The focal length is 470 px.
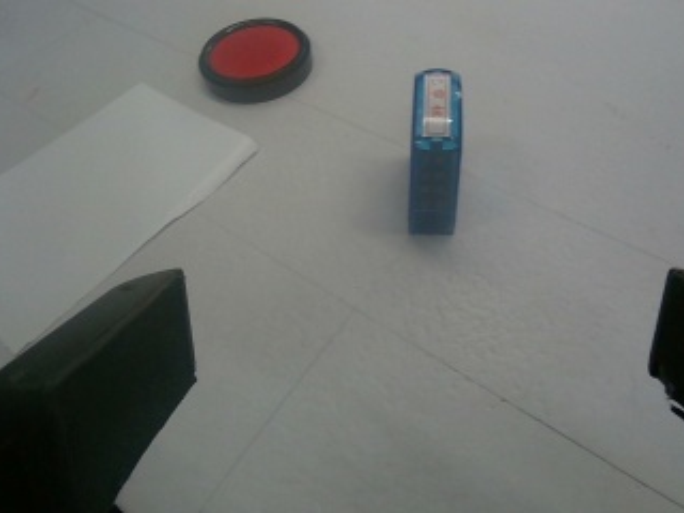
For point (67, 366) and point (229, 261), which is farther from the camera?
point (229, 261)

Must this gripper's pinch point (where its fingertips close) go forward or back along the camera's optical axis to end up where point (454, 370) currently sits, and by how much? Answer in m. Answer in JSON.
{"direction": "forward", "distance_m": 0.066}

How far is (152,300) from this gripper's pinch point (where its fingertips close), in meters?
0.059

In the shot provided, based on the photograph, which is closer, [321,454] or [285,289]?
[321,454]

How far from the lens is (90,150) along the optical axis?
0.901 feet

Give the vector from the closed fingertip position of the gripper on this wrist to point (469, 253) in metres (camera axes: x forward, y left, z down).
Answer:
(0.093, -0.040, -0.008)

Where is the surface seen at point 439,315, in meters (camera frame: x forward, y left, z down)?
(0.191, -0.041, 0.024)

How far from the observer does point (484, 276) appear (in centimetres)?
19.7

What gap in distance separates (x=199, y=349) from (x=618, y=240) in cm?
18.8

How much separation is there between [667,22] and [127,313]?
0.351 metres

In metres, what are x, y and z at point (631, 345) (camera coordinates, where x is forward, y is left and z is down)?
(0.172, -0.113, 0.035)

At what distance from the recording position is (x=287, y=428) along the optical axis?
17.5cm

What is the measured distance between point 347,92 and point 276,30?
6.8 cm

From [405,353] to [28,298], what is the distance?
17.4cm

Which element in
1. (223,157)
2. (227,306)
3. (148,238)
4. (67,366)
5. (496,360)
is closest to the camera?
(67,366)

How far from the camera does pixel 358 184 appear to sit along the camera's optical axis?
0.770 feet

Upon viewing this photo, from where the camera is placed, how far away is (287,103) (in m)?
0.276

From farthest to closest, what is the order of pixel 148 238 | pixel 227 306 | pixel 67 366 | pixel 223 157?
pixel 223 157 > pixel 148 238 > pixel 227 306 > pixel 67 366

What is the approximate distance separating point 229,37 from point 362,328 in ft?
0.703

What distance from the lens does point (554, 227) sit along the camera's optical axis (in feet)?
0.675

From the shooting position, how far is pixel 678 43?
0.265 metres

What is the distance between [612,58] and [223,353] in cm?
27.1

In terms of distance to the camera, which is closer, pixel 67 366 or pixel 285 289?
pixel 67 366

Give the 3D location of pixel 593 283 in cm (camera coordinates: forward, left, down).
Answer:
(18.8, -10.6, 1.1)

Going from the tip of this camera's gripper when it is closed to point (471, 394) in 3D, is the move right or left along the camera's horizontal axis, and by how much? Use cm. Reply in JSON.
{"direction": "right", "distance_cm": 3.1}

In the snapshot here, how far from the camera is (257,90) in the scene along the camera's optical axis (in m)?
0.272

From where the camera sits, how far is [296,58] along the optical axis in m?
0.278
